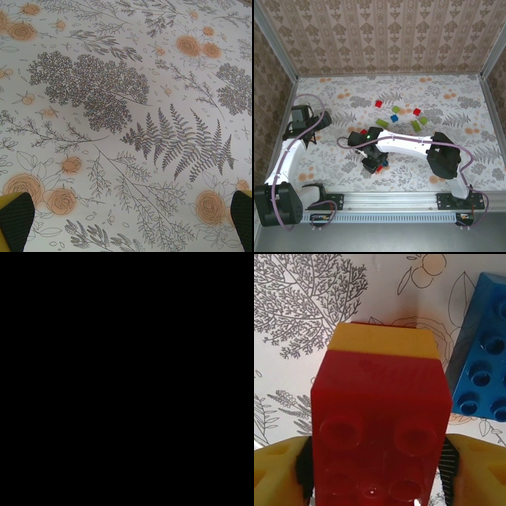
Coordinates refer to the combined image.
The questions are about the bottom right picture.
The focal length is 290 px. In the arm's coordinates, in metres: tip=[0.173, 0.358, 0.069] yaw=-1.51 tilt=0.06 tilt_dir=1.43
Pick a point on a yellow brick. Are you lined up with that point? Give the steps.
Yellow brick: pixel (383, 342)
Spot straight below the gripper: (377, 448)
Error right in the picture ≈ 0.001 m
Error up in the picture ≈ 0.032 m
Picture right, in the arm's axes = (cos(yaw), sin(yaw)) = (cos(-1.51), sin(-1.51)) = (0.061, -0.998)
Picture up, in the arm's axes = (-sin(yaw), cos(yaw)) = (0.998, 0.061)
Move = error right * picture right + error up * picture up = 0.001 * (0.061, -0.998) + 0.032 * (0.998, 0.061) = (0.032, 0.001) m
New position = tip + move = (0.173, 0.358) + (0.032, 0.001) = (0.205, 0.359) m
Distance to move = sqrt(0.032^2 + 0.001^2) = 0.032 m
Lined up (within 0.02 m)? 0.032 >= 0.02, so no
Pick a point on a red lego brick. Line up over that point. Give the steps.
Red lego brick: pixel (375, 420)
Spot straight below the gripper: (377, 448)
Error right in the picture ≈ -0.001 m
Error up in the picture ≈ 0.024 m
Picture right, in the arm's axes = (cos(yaw), sin(yaw)) = (cos(-1.51), sin(-1.51)) = (0.061, -0.998)
Picture up, in the arm's axes = (-sin(yaw), cos(yaw)) = (0.998, 0.061)
Move = error right * picture right + error up * picture up = -0.001 * (0.061, -0.998) + 0.024 * (0.998, 0.061) = (0.024, 0.002) m
New position = tip + move = (0.173, 0.358) + (0.024, 0.002) = (0.197, 0.360) m
Distance to move = sqrt(0.024^2 + 0.002^2) = 0.024 m
Lined up before moving (within 0.02 m)? 0.024 >= 0.02, so no
